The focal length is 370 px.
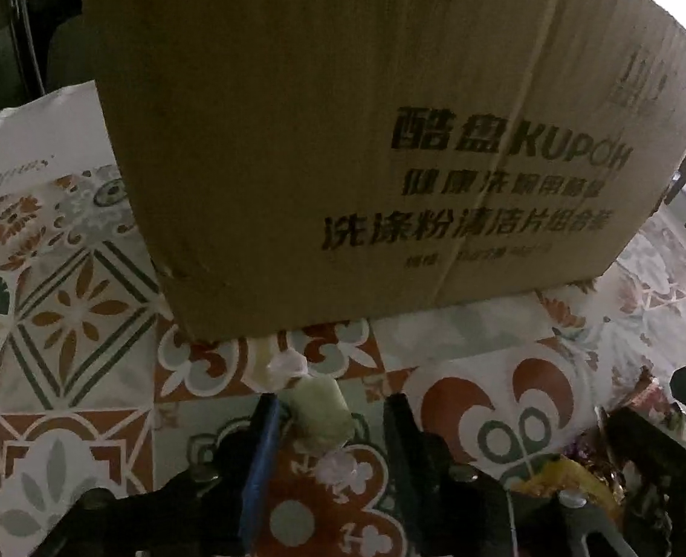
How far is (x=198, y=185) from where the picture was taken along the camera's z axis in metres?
0.08

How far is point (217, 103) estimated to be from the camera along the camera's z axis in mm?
68

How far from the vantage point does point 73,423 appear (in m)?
0.11

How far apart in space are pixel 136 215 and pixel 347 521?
112 mm

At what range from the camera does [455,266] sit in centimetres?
13.8

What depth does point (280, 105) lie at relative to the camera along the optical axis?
0.07m

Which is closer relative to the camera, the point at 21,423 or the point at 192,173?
the point at 192,173

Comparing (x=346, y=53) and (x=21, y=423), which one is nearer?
(x=346, y=53)

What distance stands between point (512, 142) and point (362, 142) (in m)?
0.05

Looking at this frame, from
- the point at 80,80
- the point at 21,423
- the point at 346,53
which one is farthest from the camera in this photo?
the point at 80,80

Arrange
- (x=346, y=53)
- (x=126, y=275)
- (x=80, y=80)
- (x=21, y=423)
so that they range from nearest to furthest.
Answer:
(x=346, y=53), (x=21, y=423), (x=126, y=275), (x=80, y=80)

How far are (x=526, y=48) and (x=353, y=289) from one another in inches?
3.82

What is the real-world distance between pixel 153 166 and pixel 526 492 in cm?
15.2

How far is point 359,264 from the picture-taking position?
0.12 m

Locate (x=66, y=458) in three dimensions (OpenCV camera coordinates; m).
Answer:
(-0.106, 0.066, 0.100)

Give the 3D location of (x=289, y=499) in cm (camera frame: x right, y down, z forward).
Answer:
(-1.7, 7.2, 10.6)

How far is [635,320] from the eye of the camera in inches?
6.86

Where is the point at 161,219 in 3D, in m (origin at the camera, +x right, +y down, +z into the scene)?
(-0.046, -0.016, 0.087)

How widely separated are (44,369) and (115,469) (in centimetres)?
6.2

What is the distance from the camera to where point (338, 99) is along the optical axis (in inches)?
2.95

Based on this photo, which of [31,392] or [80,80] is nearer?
[31,392]

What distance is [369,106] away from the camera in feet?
0.26

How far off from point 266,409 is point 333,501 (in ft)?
0.13
